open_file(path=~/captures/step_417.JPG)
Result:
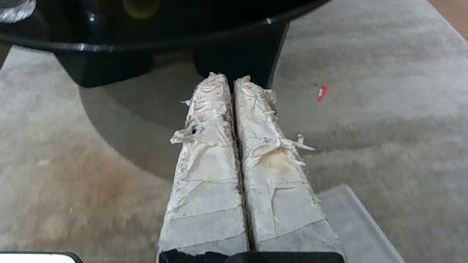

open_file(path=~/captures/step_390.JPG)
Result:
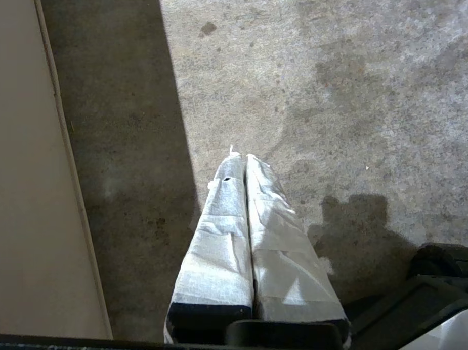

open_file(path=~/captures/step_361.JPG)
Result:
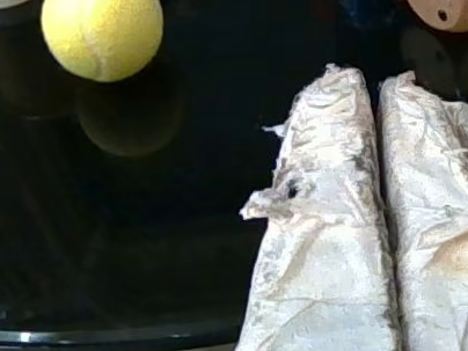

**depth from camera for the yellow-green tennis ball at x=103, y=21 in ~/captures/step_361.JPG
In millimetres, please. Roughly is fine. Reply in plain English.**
402 mm.

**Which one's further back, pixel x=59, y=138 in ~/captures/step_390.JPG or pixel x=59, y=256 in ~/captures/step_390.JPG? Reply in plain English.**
Pixel x=59, y=138 in ~/captures/step_390.JPG, by depth.

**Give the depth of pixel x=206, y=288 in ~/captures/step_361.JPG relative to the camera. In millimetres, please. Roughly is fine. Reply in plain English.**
It's 348 mm away.

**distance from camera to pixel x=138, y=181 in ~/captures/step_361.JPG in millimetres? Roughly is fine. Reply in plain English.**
The depth is 395 mm.

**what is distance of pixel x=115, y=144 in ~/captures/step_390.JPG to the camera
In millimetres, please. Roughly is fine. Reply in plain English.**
Somewhere near 547 mm.

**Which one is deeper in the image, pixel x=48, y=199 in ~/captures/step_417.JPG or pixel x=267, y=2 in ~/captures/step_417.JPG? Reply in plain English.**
Pixel x=48, y=199 in ~/captures/step_417.JPG is deeper.

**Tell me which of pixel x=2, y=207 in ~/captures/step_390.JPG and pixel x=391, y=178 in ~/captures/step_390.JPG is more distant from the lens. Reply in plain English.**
The farther one is pixel x=391, y=178 in ~/captures/step_390.JPG.

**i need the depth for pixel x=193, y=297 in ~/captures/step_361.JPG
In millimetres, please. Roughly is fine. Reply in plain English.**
Around 346 mm.

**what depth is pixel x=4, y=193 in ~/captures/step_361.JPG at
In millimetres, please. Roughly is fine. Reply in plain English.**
Depth: 403 mm.

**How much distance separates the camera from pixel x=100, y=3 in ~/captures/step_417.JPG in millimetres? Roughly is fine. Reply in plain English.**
About 534 mm.

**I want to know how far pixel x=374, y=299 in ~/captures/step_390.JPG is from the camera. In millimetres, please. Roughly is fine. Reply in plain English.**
About 566 mm.

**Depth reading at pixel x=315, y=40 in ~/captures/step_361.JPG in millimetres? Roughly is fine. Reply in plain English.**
It's 444 mm away.

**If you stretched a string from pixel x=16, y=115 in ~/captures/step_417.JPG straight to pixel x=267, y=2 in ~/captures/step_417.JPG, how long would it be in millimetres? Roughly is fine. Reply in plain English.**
About 826 mm.

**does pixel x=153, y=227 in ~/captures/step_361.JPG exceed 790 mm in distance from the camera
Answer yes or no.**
no

